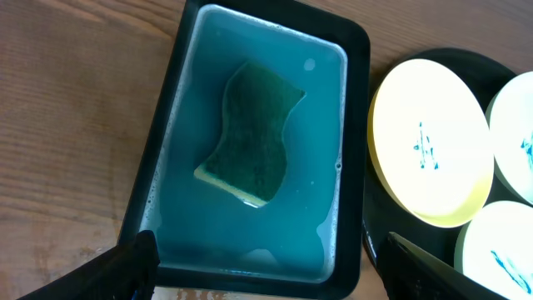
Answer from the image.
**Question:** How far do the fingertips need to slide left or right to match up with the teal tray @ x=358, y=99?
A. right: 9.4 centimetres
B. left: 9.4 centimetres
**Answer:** A

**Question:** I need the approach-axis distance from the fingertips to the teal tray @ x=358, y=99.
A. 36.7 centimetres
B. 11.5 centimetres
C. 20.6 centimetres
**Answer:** C

